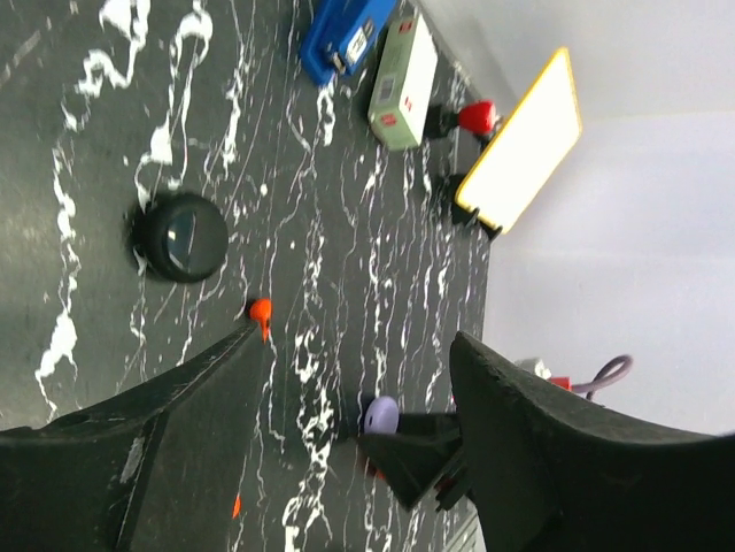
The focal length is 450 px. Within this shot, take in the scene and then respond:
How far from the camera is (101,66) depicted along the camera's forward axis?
0.21 m

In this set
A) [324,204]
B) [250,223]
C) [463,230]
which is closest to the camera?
[250,223]

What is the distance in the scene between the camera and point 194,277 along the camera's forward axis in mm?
238

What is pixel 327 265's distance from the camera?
0.38m

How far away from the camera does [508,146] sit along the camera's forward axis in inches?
22.42

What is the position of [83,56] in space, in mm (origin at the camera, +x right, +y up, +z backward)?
(-124, 99, -199)

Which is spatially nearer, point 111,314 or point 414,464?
point 111,314

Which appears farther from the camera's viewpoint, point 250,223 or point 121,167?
point 250,223

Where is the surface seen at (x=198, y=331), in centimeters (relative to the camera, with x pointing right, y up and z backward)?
(-9.5, -3.1, -26.4)

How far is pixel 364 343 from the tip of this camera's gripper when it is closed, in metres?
0.29

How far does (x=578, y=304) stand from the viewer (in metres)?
0.78

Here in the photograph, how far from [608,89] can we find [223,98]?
663 millimetres

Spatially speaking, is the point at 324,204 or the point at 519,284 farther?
the point at 519,284

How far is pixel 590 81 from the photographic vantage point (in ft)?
2.23

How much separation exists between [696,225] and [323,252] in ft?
2.17

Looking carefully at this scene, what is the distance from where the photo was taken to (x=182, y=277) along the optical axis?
0.23 metres

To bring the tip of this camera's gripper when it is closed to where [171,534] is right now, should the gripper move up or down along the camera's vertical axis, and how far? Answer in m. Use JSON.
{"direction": "down", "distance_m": 0.026}

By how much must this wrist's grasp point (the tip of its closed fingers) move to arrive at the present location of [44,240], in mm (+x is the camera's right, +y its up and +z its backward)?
(-133, 35, -41)

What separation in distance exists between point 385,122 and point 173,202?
23.8 cm

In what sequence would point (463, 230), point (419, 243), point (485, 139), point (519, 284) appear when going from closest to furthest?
1. point (419, 243)
2. point (463, 230)
3. point (485, 139)
4. point (519, 284)

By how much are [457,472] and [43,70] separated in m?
0.39

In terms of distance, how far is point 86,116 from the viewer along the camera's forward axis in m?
0.20

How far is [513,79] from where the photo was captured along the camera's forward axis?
0.71m

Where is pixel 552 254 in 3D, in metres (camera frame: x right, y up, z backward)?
(0.348, 0.044, -0.806)

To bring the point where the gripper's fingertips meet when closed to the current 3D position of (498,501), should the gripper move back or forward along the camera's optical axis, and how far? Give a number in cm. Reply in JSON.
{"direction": "back", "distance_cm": 5.6}

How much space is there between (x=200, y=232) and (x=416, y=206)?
0.33m

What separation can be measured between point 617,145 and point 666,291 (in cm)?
26.3
